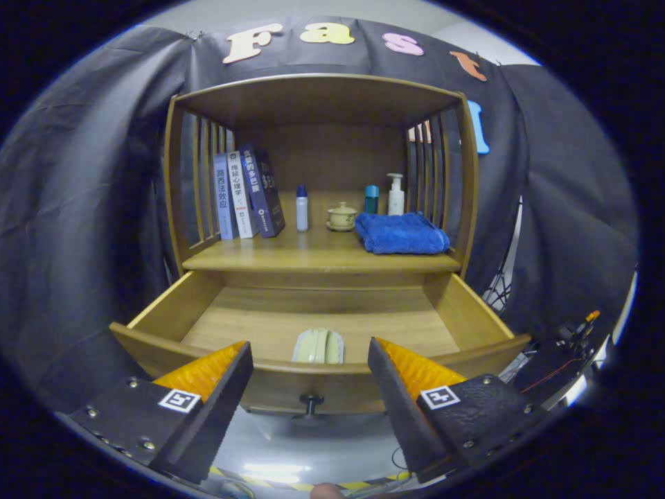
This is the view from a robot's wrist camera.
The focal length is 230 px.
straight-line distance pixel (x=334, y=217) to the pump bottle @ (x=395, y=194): 18.9 centimetres
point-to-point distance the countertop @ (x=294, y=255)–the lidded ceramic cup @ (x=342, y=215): 21.5 centimetres
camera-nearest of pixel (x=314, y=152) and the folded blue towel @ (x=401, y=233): The folded blue towel @ (x=401, y=233)
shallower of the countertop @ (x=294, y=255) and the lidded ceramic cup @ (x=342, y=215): The countertop
